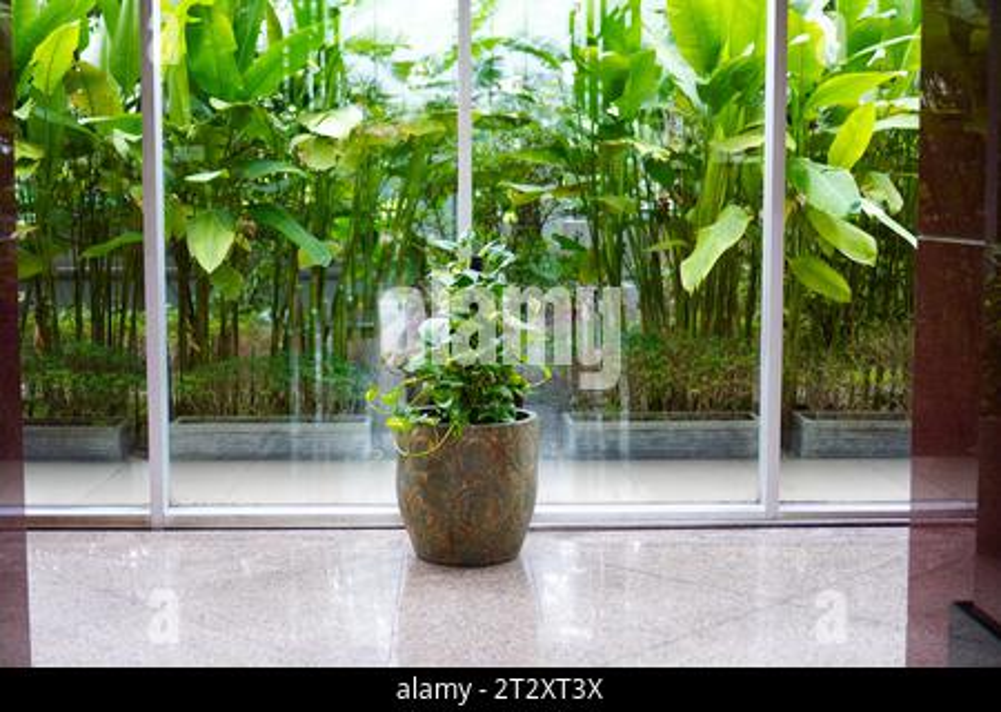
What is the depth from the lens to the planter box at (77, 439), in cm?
415.6
